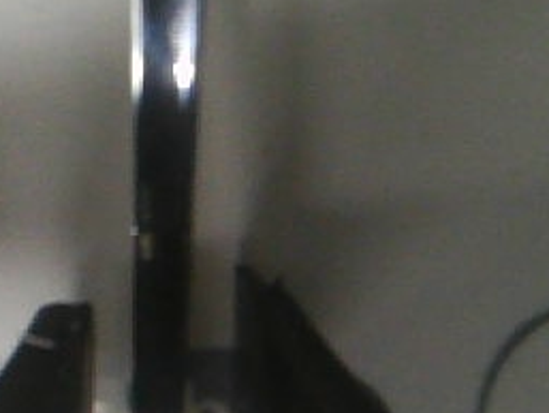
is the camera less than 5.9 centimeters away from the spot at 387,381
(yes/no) no
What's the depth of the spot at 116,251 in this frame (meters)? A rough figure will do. The depth is 0.13 meters.
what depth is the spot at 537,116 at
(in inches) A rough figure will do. 5 inches from the camera.
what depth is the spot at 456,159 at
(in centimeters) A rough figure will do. Roughly 12 centimeters from the viewpoint.
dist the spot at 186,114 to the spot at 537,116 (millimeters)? That's roughly 38 millimeters.
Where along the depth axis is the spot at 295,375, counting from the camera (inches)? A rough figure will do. Depth: 4 inches.
